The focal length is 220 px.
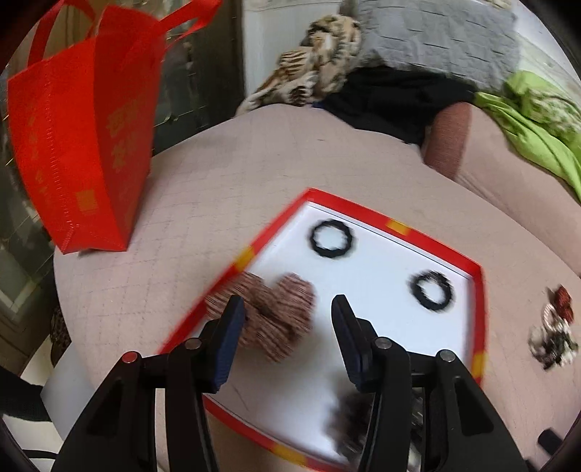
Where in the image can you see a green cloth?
(527,120)

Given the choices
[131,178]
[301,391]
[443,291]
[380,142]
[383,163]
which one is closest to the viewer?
[301,391]

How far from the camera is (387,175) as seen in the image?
386 mm

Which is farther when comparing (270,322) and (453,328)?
(453,328)

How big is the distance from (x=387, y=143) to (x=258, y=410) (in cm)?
57.2

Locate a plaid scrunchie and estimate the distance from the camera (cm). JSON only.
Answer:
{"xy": [280, 316], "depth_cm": 15.9}

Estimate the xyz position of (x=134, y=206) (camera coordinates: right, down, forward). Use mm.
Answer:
(-227, -54, 268)

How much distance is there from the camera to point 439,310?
7.62 inches

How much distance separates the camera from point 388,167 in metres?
0.41

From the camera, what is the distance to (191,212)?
0.961ft

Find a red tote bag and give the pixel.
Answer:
(84, 145)

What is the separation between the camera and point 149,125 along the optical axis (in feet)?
0.87

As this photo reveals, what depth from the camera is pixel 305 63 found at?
525mm

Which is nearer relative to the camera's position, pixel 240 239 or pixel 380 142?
pixel 240 239

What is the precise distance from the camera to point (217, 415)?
11.7cm

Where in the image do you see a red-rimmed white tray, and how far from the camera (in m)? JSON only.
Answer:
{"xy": [396, 228], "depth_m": 0.253}

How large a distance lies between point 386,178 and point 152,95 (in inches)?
16.78

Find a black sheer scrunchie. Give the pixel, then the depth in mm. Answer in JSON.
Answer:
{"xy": [350, 421], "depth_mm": 129}

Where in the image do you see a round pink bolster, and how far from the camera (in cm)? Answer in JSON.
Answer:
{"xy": [450, 142], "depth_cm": 40.7}

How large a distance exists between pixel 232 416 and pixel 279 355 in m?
0.06

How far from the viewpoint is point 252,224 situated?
281mm

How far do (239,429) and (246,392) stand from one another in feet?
0.12

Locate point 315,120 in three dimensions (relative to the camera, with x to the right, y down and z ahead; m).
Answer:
(0.070, -0.331, 0.538)
